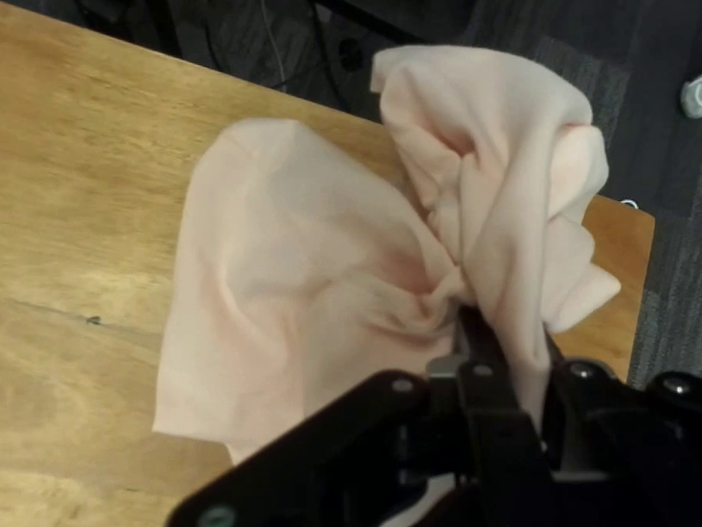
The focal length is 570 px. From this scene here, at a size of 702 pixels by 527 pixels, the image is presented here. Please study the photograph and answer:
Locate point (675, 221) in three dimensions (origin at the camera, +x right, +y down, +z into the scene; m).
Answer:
(0.779, -0.101, 1.310)

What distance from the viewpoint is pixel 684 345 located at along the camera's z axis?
4.186 feet

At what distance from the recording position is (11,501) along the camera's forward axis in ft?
0.920

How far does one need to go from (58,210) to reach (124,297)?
54mm

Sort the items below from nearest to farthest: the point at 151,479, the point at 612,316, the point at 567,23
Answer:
the point at 151,479, the point at 612,316, the point at 567,23

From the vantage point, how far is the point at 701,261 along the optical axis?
1307 mm

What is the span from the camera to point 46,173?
0.298m

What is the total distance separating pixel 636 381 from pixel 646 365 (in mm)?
46

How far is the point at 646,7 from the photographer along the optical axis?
137.4 cm

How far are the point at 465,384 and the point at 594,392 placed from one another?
2.7cm

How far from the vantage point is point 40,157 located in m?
0.299

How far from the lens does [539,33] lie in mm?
1321

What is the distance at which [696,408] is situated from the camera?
107mm

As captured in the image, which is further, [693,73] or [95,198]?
[693,73]

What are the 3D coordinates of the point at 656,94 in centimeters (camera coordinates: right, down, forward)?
(74.8, -41.4, 134.5)

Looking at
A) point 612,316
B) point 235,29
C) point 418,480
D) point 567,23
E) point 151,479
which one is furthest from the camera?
point 567,23

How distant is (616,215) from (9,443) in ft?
1.135

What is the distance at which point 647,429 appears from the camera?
95 millimetres

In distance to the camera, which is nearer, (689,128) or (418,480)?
(418,480)

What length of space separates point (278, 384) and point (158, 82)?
0.178 meters

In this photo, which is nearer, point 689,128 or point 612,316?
point 612,316

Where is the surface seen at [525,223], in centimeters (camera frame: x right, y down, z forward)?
(4.6, -1.1, 14.7)

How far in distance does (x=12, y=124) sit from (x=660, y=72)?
4.801ft
